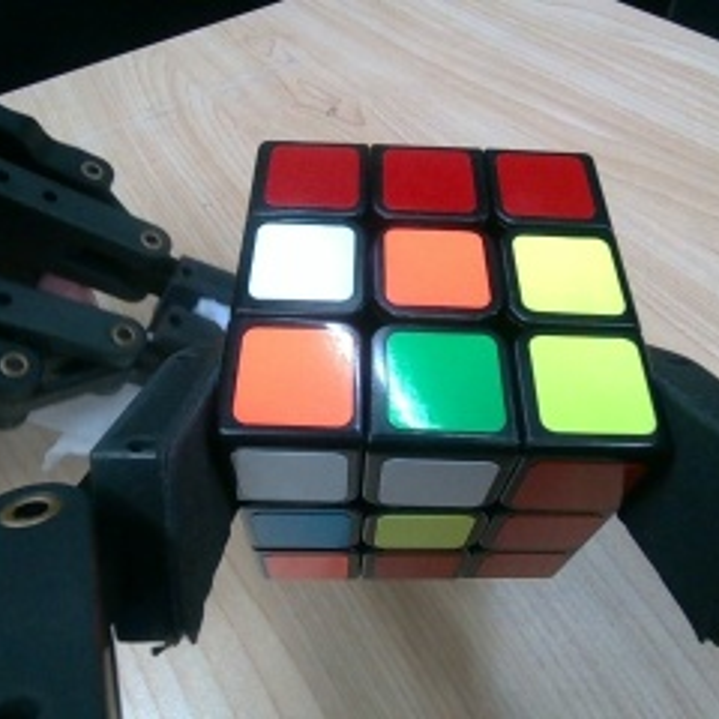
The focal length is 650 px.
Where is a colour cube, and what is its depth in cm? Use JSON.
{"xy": [441, 426], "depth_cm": 7.1}
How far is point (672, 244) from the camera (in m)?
0.249
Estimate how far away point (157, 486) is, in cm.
6.1
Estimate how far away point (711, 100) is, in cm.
31.4
